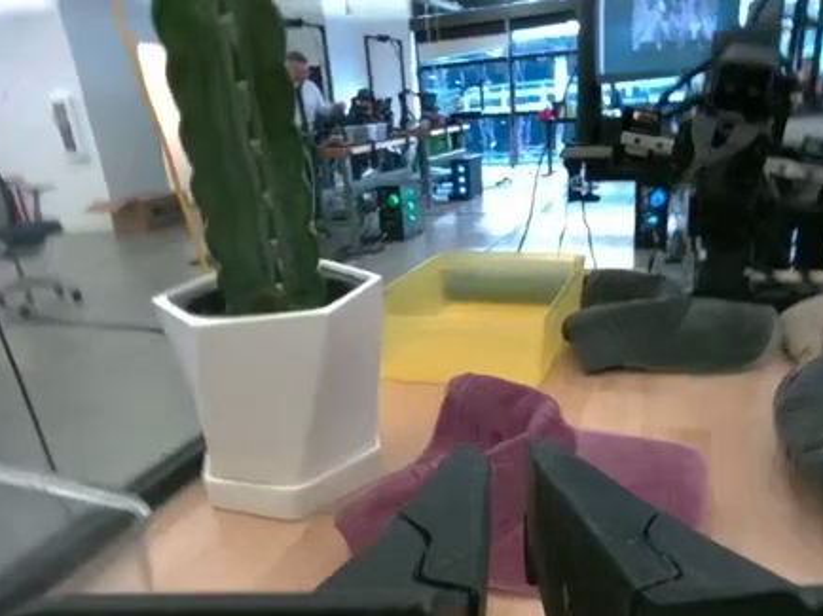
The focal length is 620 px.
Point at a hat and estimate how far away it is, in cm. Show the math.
Location: (641, 328)
Edge pixels: (566, 321), (776, 321)
Size in pixels = 776 - 566 = 210 px
Real size: about 19.9 cm
Distance from the camera = focal length * real size / size in pixels = 620 * 19.9 / 210 = 58.8 cm
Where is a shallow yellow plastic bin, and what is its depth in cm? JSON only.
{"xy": [469, 332], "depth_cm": 54.1}
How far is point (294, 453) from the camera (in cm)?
38.2
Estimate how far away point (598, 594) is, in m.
0.070
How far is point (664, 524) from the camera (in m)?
0.071
